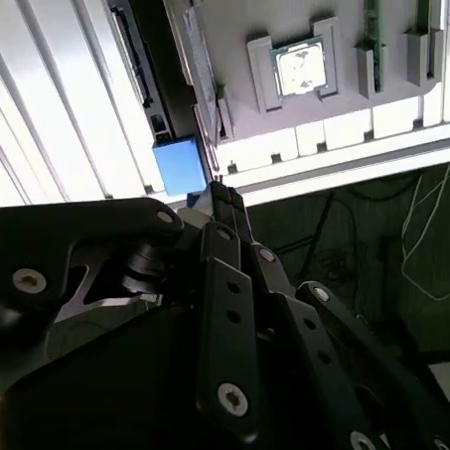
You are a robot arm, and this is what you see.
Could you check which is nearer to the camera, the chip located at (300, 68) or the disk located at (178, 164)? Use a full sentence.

Between the chip located at (300, 68) and the disk located at (178, 164), the one more in the foreground is the disk.

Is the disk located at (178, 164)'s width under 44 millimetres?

Yes.

